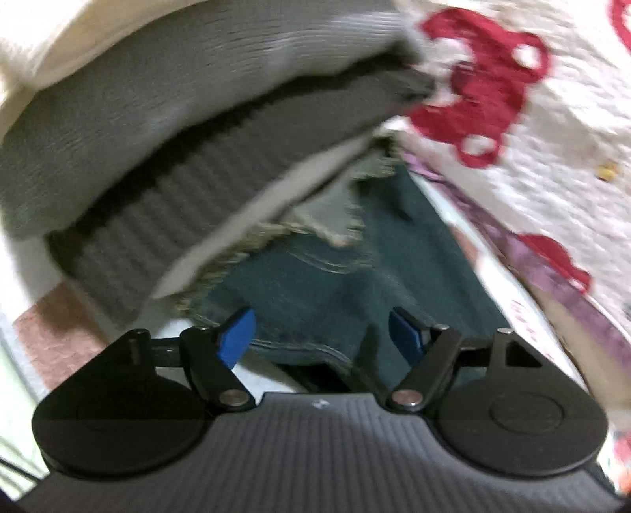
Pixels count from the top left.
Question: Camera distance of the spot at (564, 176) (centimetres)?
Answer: ~31.1 centimetres

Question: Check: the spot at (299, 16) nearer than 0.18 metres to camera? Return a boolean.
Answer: true

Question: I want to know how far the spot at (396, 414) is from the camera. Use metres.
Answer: ~0.055 metres

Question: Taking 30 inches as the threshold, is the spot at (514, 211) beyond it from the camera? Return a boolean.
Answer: false

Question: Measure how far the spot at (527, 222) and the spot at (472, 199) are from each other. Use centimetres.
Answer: ~9.8 centimetres

